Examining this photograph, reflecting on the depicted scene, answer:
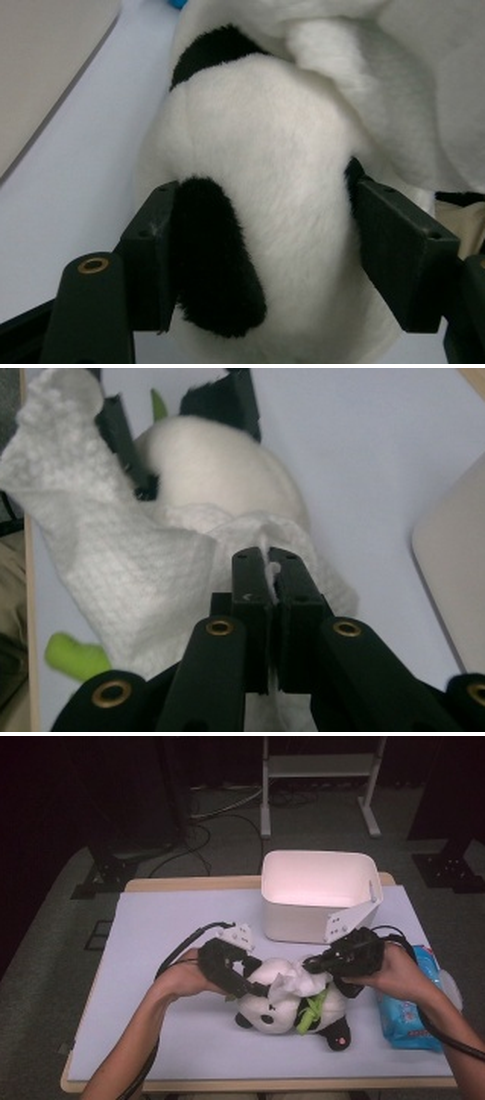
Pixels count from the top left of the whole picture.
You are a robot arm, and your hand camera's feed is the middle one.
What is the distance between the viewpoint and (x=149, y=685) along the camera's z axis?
0.190 feet

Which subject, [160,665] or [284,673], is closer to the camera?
[284,673]

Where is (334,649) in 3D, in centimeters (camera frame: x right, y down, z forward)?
(1.7, 1.9, 6.3)

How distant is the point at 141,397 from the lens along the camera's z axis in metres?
0.359

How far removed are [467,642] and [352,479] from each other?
0.171 metres

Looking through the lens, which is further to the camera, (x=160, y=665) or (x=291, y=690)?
(x=160, y=665)

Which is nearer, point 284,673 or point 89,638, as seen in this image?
point 284,673

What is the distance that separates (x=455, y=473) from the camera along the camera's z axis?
34.5 cm

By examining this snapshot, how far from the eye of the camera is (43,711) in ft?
0.721

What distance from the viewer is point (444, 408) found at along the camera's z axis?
38.9 centimetres

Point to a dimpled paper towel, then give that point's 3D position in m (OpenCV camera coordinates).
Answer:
(137, 566), at (-0.033, 0.005, 0.102)

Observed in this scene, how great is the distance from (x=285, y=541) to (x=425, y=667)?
20.5cm

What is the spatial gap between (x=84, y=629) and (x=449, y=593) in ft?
0.917

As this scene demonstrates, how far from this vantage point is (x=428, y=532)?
10.68 inches

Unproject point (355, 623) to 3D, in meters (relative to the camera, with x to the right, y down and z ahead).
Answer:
(0.024, 0.016, 0.072)

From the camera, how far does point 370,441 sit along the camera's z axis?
0.356 m

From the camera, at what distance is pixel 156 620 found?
10.1cm

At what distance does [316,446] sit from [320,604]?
11.96 inches
